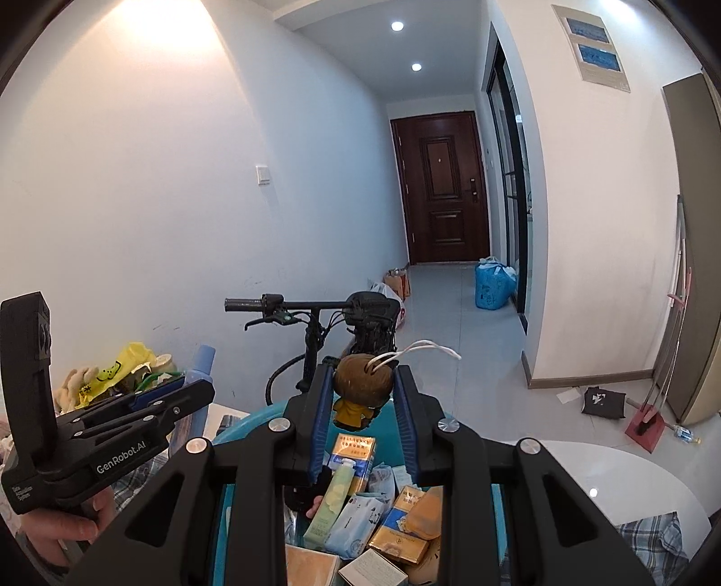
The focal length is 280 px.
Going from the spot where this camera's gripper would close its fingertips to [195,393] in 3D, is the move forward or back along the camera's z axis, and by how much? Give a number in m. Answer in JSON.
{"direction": "forward", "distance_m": 0.029}

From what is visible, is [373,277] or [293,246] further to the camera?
[373,277]

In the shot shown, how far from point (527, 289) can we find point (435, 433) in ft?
8.085

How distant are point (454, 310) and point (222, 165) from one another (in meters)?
2.183

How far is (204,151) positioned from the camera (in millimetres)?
811

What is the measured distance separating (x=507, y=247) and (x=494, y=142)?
1160 millimetres

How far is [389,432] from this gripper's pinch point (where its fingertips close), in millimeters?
242

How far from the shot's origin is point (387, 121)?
3191 mm

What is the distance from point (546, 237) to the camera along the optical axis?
3.435 ft

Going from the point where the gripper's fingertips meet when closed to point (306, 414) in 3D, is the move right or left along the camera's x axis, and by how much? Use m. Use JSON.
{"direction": "left", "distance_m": 0.017}

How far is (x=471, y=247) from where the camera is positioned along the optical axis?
365.4 centimetres

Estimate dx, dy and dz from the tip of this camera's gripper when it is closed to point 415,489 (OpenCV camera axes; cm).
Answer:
(6.1, 17.0, 11.9)

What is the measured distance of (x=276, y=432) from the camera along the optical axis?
6.8cm

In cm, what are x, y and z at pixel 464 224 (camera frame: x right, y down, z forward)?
(146.9, -106.5, 357.2)

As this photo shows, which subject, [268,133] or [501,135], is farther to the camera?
[501,135]

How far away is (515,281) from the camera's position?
7.244 feet

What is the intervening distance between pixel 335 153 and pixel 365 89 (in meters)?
1.419

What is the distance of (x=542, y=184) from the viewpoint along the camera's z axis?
991 mm

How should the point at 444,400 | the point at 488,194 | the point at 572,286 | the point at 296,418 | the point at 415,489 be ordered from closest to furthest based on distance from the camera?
1. the point at 296,418
2. the point at 415,489
3. the point at 572,286
4. the point at 444,400
5. the point at 488,194

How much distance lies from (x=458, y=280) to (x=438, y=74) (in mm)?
2482

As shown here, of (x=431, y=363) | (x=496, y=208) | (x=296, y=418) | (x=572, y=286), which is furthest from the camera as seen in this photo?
(x=496, y=208)

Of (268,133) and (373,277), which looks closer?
(268,133)

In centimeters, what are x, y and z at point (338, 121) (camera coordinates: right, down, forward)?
(-16.2, -139.8, 183.8)

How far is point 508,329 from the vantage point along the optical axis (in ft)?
6.435

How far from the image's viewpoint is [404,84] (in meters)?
2.566

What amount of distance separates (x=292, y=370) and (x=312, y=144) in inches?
53.13

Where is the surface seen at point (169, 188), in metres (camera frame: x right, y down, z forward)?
(-0.624, -0.372, 0.700)
